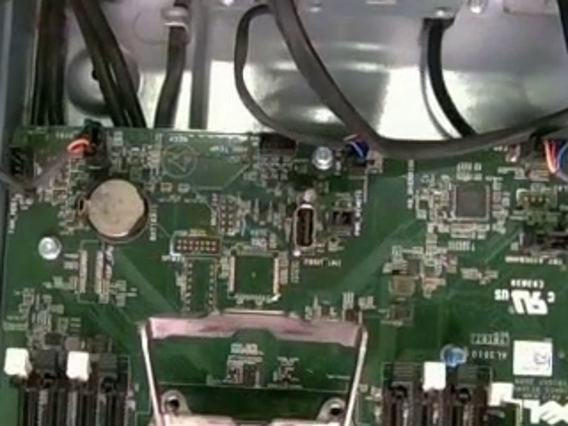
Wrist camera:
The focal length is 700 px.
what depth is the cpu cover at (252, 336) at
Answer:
Depth: 0.239 m.
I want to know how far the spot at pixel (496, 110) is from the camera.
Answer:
Close to 0.270 m.
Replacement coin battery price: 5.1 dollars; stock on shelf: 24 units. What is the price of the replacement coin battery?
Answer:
The replacement coin battery costs 5.1 dollars.
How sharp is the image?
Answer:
Slightly blurry and low resolution
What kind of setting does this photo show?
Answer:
It shows the inside of a metal computer case with electronics mounted in it.
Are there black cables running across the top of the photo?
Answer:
Yes, several black cables.
